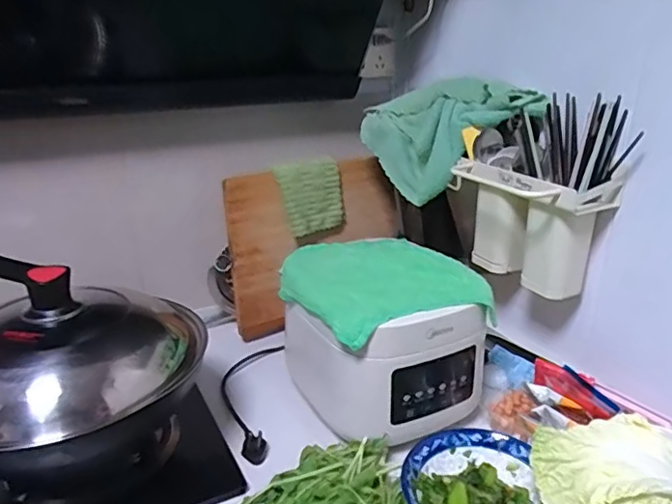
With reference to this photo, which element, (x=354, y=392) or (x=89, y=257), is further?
(x=89, y=257)

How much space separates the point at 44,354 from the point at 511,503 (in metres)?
0.518

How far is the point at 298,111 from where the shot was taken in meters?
1.004

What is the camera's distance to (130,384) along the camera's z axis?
599 millimetres

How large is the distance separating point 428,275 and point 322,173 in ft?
1.032

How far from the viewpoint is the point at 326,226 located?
0.964 m

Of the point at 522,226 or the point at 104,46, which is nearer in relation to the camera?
the point at 522,226

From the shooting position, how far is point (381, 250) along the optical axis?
0.803 meters

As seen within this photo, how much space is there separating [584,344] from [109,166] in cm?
77.6

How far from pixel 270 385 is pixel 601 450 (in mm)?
494

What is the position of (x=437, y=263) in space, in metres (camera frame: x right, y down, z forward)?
(0.139, 0.015, 0.755)

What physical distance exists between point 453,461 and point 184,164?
2.106ft

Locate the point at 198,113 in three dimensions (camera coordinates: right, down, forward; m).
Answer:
(-0.227, -0.228, 0.913)

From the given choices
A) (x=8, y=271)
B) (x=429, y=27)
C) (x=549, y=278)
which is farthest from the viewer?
(x=429, y=27)

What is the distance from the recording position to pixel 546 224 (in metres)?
0.719

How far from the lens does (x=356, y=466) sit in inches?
25.38

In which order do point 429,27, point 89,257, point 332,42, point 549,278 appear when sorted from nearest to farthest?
point 549,278 < point 429,27 < point 89,257 < point 332,42

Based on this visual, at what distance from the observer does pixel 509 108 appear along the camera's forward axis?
75.7 centimetres

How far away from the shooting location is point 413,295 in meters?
0.675

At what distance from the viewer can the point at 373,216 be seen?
1012mm

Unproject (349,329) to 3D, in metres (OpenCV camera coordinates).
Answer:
(0.015, 0.089, 0.634)

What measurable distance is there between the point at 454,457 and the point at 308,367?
22.9 centimetres

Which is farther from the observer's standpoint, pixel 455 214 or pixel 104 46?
pixel 104 46
